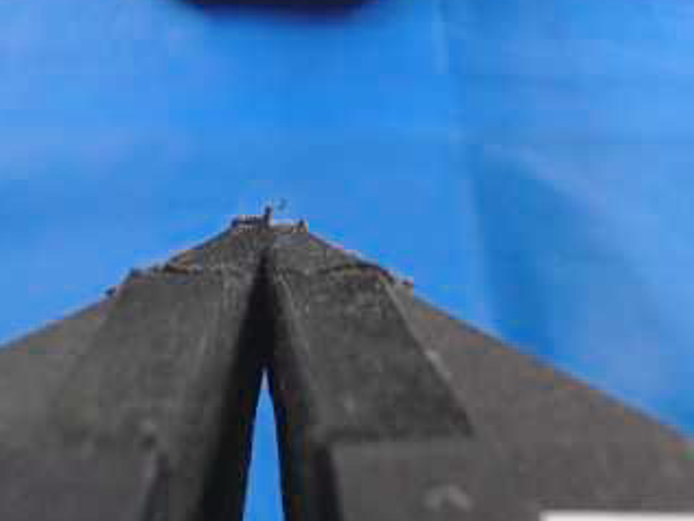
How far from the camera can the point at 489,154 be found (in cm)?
65.2

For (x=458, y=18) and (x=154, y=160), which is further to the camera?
(x=458, y=18)

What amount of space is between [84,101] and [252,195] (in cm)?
11.4

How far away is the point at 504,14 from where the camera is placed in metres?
0.764

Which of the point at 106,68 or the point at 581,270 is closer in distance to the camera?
the point at 581,270

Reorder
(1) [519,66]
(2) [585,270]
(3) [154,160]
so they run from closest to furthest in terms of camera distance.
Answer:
(2) [585,270]
(3) [154,160]
(1) [519,66]

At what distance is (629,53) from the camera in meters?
0.739

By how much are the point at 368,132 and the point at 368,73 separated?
2.17 inches

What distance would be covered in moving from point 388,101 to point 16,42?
0.650 feet

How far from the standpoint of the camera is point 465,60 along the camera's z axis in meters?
0.722

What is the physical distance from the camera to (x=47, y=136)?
64.5 cm

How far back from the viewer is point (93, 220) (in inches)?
23.48

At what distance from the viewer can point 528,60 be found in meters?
0.726

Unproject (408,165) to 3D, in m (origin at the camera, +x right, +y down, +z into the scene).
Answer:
(0.028, -0.044, 0.642)

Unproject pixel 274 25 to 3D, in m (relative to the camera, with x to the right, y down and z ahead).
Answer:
(-0.038, -0.126, 0.739)

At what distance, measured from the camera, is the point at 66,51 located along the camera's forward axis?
71.0 centimetres

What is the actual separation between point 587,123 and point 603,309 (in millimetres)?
548

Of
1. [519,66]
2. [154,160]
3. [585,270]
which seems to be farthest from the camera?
[519,66]

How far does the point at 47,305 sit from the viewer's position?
54.9 centimetres

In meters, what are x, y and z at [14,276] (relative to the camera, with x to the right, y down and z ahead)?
(-0.135, 0.007, 0.559)

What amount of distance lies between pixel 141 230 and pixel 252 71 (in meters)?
0.144

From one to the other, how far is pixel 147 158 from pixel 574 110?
0.694 feet

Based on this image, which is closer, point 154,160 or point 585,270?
point 585,270
